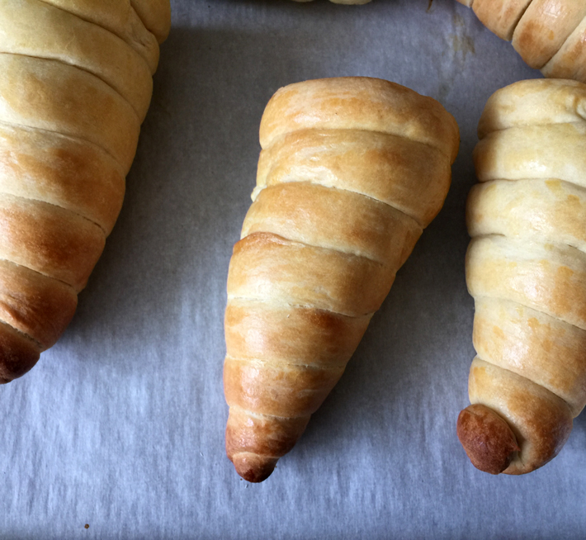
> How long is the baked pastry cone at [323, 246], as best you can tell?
5.2 in
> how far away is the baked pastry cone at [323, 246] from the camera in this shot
8.9 in
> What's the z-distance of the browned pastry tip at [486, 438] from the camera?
8.9 in
